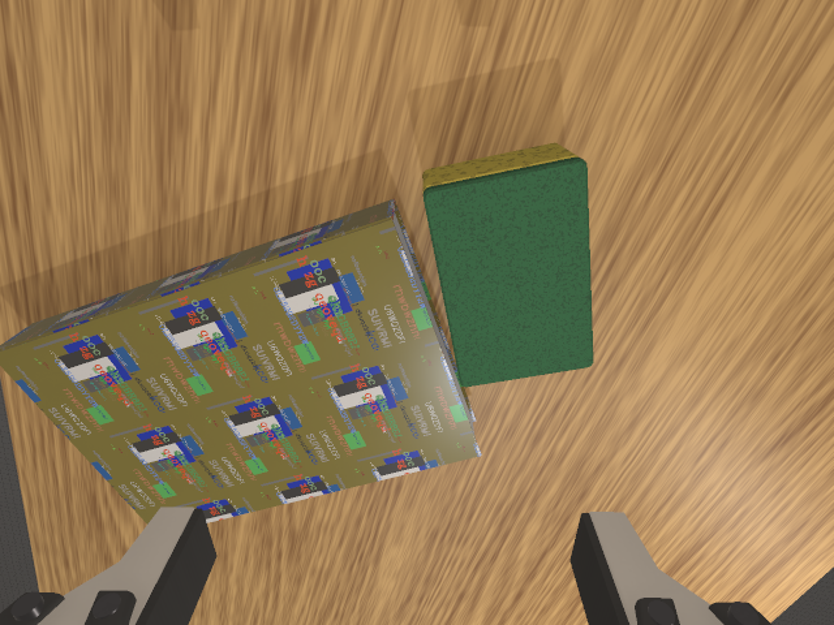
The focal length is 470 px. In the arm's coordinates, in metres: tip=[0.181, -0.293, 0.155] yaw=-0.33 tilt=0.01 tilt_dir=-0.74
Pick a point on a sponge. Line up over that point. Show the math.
Sponge: pixel (514, 262)
Spot straight below the gripper: (404, 312)
Error right in the picture ≈ 0.045 m
Error up in the picture ≈ 0.028 m
Picture right, in the arm's axes = (cos(yaw), sin(yaw)) = (cos(-0.33), sin(-0.33)) = (0.946, -0.324)
Picture up, in the arm's axes = (-sin(yaw), cos(yaw)) = (0.324, 0.946)
Move = error right × picture right + error up × picture up = 0.045 × (0.946, -0.324) + 0.028 × (0.324, 0.946) = (0.052, 0.012) m
Goal = tip + move = (0.181, -0.293) + (0.052, 0.012) = (0.233, -0.281) m
Length of the move = √(0.052² + 0.012²) = 0.053 m
Lined up before moving (within 0.02 m)? 0.053 ≥ 0.02, so no
